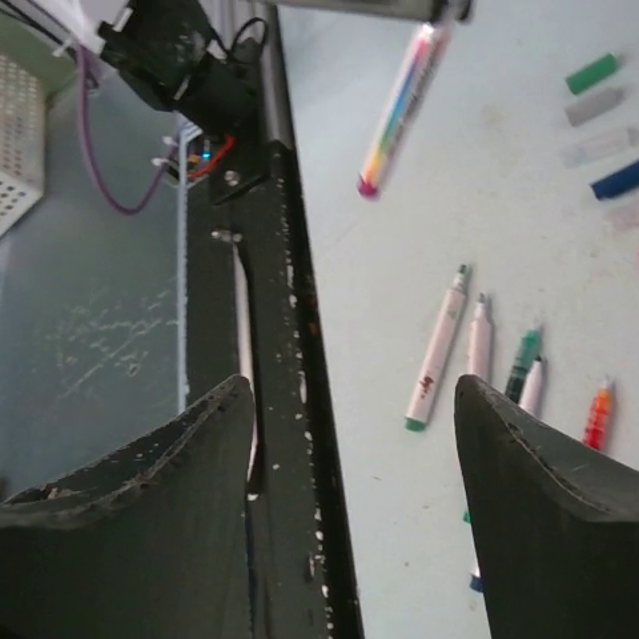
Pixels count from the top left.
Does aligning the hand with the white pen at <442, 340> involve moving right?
Yes
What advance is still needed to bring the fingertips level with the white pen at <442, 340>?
Approximately 13.9 centimetres.
